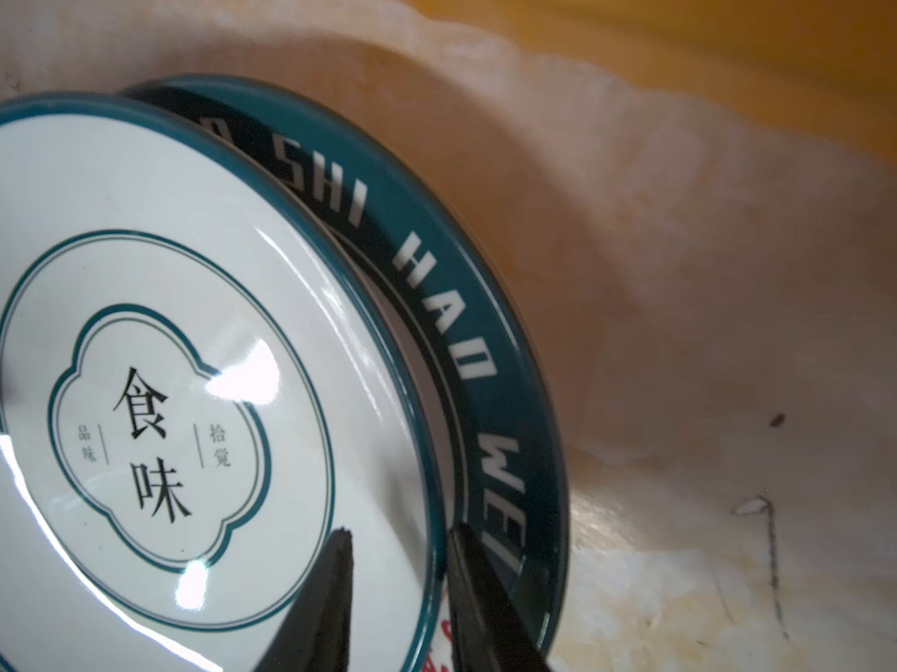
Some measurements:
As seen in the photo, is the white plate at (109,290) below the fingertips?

No.

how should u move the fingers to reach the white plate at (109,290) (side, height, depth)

Relative to the jaws and in their own frame, the white plate at (109,290) is 8.6 cm to the left, 4.0 cm up and 5.2 cm forward.

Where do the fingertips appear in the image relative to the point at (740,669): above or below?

The fingertips appear above the point at (740,669) in the image.

